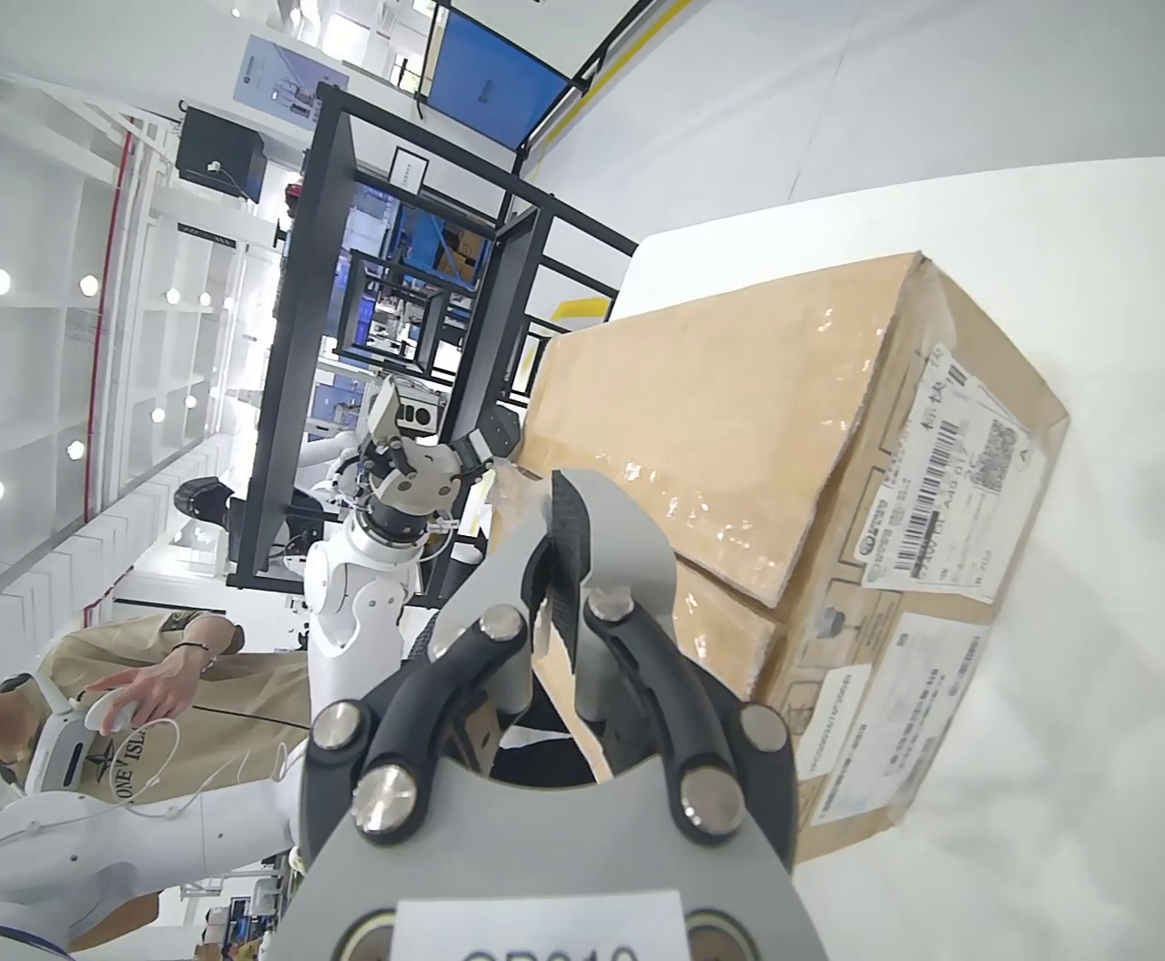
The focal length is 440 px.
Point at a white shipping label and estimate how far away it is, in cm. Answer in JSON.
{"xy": [946, 440], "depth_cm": 15.3}
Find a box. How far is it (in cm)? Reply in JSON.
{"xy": [729, 410], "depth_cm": 18.4}
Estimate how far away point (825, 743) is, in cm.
16.8
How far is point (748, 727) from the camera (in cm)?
6.9
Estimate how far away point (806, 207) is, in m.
0.374
